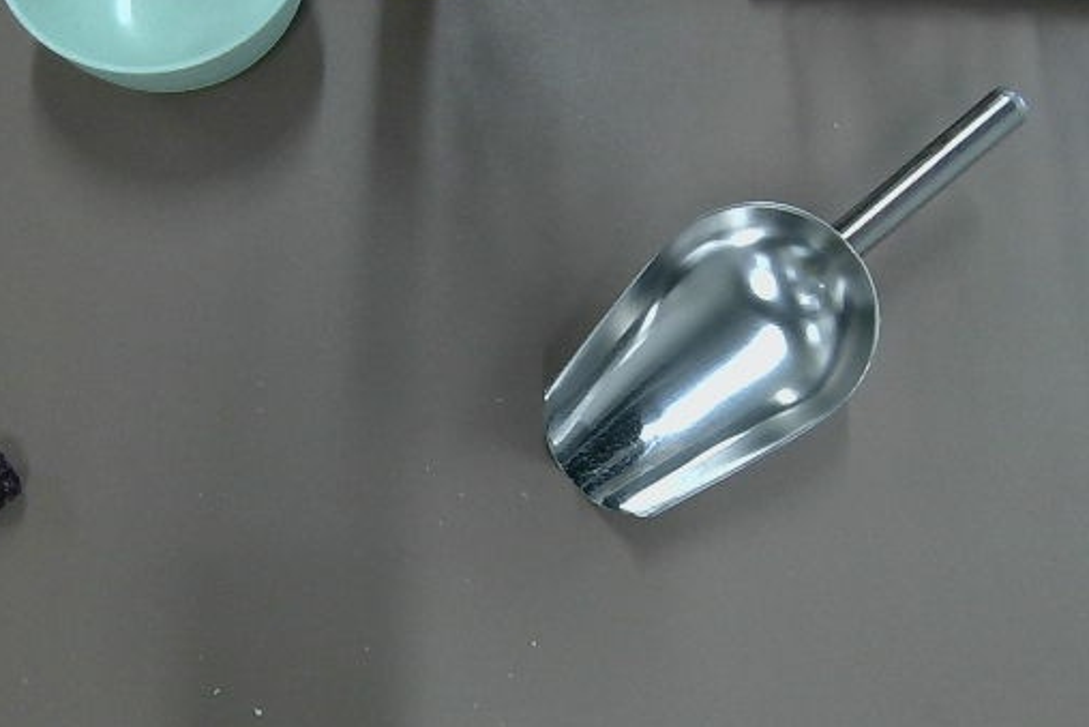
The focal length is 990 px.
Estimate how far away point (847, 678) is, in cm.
41.9
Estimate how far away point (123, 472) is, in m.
0.431
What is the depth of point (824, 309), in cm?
41.8
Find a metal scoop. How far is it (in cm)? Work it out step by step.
Location: (744, 335)
Edge pixels: (739, 205), (857, 382)
Size in the image = √((857 − 739)² + (382 − 205)²) = 213 px
Actual size ≈ 8.8 cm
Depth = focal length × actual size ÷ size in the image = 990 × 8.8 ÷ 213 = 40.9 cm
